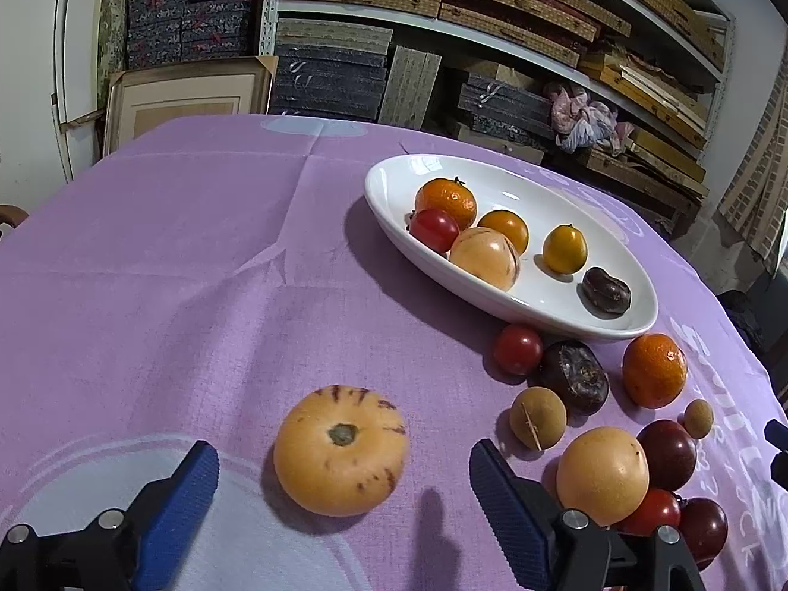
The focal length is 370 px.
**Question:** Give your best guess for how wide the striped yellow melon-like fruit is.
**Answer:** The estimated width of the striped yellow melon-like fruit is 42 mm.

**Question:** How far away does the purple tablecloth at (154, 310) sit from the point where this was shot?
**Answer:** From where the picture was taken, the purple tablecloth is about 183 mm away.

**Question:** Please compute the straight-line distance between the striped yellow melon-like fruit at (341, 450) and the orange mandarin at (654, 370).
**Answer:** The estimated distance from the orange mandarin to the striped yellow melon-like fruit is 190 mm.

